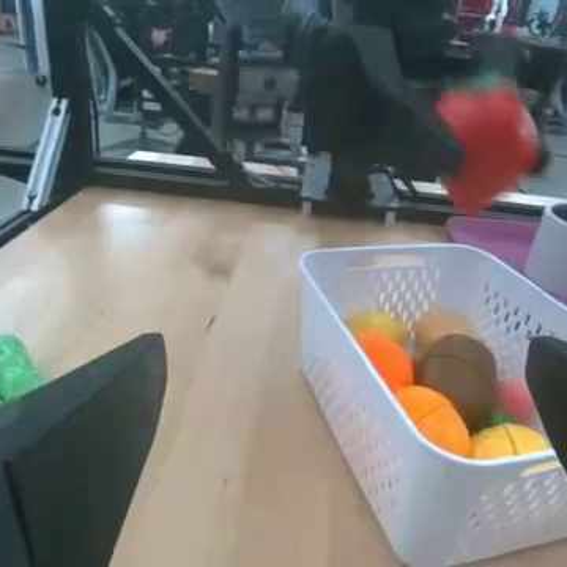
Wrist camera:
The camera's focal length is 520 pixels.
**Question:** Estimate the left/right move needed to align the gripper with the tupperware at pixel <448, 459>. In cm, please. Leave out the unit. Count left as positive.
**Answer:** -5.5

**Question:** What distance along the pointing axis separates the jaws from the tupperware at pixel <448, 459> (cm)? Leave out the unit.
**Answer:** 7.4

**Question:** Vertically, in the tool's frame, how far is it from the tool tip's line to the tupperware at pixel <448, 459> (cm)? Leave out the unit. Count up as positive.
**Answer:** -8.5

